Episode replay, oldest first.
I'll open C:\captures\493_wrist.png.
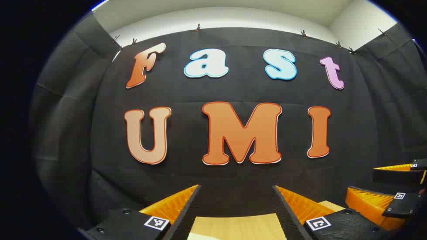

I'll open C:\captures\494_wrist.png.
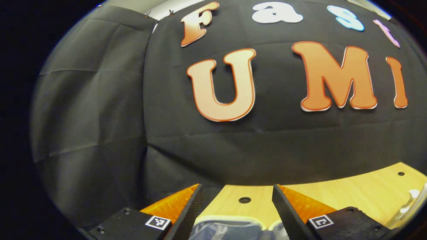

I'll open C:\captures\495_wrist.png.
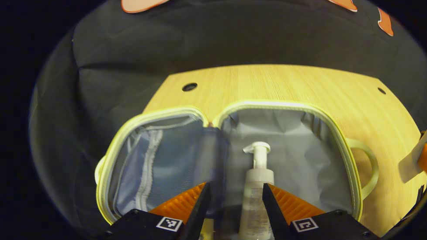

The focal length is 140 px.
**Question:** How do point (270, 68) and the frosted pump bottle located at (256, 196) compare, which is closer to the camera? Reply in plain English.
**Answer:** The frosted pump bottle located at (256, 196) is closest.

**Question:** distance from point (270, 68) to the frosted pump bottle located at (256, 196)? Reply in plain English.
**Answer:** Roughly 53.6 centimetres.

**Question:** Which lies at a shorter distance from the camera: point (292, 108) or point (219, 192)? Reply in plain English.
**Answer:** Looks like point (219, 192).

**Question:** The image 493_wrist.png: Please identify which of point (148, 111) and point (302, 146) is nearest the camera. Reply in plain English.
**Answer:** Point (302, 146), by the look of it.

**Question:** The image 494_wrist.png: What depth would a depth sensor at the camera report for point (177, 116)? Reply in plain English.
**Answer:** Looks like 71.1 centimetres.

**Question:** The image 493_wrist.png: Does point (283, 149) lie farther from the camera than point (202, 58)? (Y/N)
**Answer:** N.

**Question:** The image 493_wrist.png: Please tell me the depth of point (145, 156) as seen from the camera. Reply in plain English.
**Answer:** Point (145, 156) sits about 69.3 centimetres away.

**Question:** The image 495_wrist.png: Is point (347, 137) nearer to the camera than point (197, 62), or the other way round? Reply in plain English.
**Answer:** It's point (347, 137).

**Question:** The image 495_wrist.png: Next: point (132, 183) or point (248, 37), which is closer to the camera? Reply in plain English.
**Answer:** point (132, 183)

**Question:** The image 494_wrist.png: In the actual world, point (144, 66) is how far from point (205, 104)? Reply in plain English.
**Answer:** Approximately 54.5 centimetres.

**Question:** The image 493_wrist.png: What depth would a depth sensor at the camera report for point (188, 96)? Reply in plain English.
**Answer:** Depth: 71.2 centimetres.

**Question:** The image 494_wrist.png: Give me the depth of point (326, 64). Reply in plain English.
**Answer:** About 37.4 centimetres from the camera.

